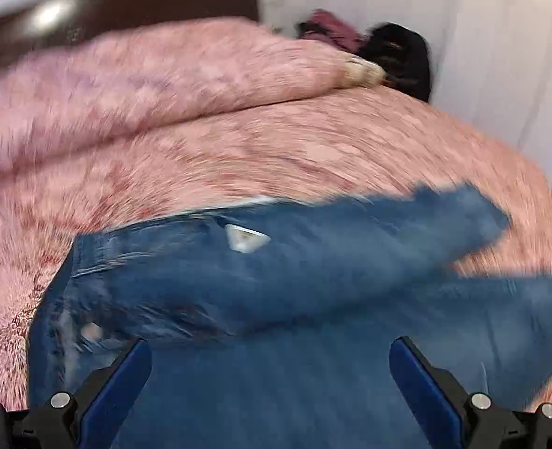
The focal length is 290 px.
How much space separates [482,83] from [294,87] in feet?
5.990

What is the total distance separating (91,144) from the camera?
0.494 m

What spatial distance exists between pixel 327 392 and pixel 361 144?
0.558 meters

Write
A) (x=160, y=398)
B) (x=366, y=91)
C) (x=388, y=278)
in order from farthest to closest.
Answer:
(x=366, y=91) → (x=388, y=278) → (x=160, y=398)

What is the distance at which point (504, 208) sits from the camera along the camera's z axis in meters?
0.535

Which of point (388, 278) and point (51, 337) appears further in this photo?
point (388, 278)

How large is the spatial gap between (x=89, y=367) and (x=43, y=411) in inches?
6.72

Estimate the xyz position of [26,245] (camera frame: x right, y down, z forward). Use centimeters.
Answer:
(-33.3, 1.5, 27.9)

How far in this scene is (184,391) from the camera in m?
0.185

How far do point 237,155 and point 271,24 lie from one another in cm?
207.7

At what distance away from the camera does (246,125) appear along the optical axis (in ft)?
2.072

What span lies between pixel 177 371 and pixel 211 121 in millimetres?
575

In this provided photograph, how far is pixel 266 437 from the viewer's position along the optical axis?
0.168m

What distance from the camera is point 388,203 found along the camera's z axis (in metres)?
0.427

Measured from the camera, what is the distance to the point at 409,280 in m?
0.296

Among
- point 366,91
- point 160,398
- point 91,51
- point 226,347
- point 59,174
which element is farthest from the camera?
point 366,91

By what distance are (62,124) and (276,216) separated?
0.475 metres

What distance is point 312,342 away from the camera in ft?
0.786

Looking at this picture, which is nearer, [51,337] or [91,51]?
[51,337]

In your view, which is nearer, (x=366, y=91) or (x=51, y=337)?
(x=51, y=337)

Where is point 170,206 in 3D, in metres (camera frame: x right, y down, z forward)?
(-0.144, -0.027, 0.377)

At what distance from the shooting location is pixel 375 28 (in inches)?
70.16

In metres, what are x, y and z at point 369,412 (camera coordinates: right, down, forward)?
(0.080, 0.152, 0.192)
